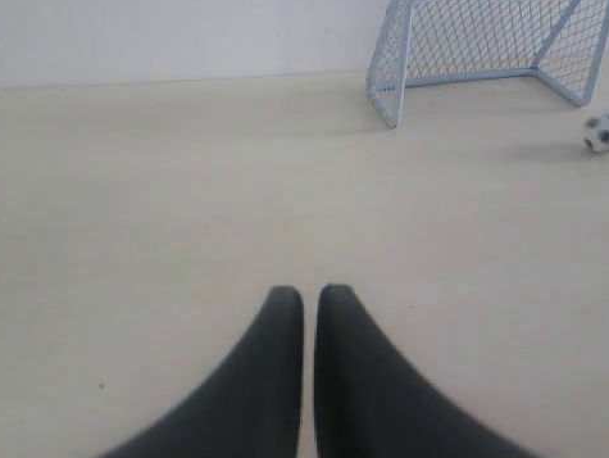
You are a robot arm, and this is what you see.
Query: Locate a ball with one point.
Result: x=605, y=132
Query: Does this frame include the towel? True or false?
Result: False
